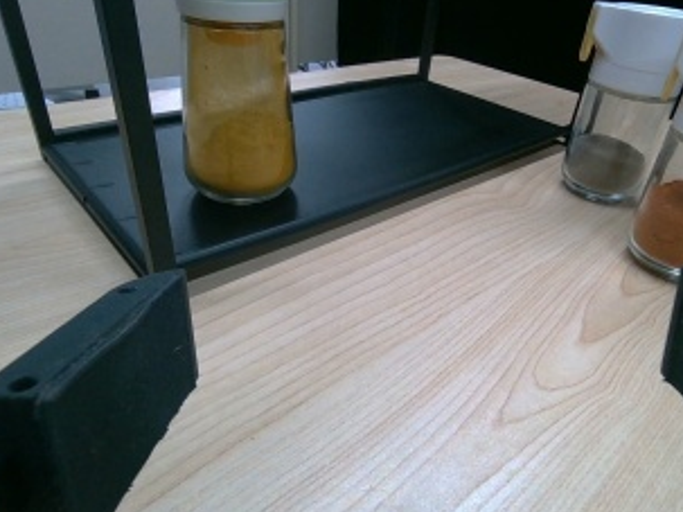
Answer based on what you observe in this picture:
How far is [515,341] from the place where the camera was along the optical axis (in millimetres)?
239

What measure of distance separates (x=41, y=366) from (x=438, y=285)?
0.231 metres

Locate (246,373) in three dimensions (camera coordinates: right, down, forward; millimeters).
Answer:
(-41, 51, 218)

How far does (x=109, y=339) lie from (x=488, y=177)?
14.42 inches

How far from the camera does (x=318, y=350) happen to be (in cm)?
23.0

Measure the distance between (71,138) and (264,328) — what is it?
0.249m

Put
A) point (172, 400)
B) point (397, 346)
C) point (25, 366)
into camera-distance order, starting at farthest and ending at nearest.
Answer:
point (397, 346), point (172, 400), point (25, 366)

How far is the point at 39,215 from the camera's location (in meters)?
0.317

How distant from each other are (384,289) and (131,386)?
0.204 metres

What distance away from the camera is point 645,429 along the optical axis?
0.649 feet

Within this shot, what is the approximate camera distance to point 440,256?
29.9cm

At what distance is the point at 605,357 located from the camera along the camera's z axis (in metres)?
0.232

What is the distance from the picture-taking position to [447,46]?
1.179m

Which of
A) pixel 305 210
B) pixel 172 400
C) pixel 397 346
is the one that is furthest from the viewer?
pixel 305 210

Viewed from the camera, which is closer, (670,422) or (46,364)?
(46,364)

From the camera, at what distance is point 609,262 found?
0.301m

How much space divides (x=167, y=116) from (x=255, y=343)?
268 millimetres

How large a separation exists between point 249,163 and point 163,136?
0.140 metres

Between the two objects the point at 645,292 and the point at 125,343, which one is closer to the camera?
the point at 125,343

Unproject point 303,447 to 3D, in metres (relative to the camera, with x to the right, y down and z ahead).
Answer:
(-0.014, 0.073, 0.188)

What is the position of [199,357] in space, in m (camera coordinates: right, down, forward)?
(-0.063, 0.046, 0.225)

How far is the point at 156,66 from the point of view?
1.625 m
